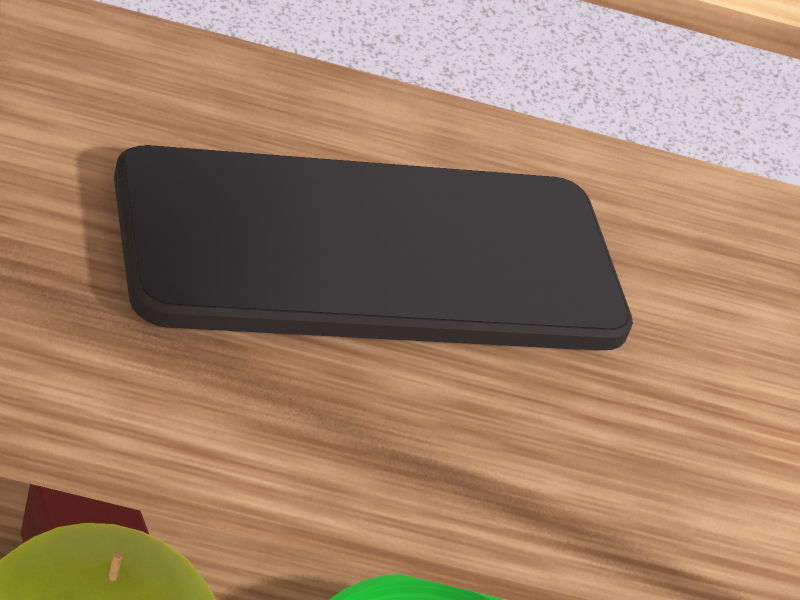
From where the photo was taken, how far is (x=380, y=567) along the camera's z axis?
21.21 inches

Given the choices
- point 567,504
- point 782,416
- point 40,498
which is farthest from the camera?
point 40,498

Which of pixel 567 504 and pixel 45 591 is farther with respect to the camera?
pixel 45 591

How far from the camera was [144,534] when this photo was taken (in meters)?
0.66

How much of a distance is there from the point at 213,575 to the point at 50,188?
0.19 m

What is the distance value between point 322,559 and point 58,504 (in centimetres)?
10.2

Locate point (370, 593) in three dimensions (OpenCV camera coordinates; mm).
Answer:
(-10, 97, 720)

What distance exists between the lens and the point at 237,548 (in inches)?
29.71

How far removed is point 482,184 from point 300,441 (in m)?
0.12

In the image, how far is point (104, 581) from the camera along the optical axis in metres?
0.63

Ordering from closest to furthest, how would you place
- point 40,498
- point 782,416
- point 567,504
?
1. point 567,504
2. point 782,416
3. point 40,498

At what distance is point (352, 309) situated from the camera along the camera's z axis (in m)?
0.58

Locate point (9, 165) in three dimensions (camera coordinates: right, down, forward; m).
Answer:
(-0.109, -0.037, 0.606)

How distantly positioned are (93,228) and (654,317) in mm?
162

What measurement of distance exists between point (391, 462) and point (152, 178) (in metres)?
0.11

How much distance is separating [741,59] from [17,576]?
5.627ft

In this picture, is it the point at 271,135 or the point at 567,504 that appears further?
the point at 271,135

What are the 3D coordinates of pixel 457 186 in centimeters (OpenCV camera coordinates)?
(1.7, -3.3, 63.5)

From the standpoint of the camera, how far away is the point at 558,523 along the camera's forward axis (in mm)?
556

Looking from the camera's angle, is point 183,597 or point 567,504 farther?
point 183,597

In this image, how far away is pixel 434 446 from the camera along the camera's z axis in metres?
0.56

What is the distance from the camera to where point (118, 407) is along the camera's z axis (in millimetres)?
548

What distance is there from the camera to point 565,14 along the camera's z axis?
7.332ft
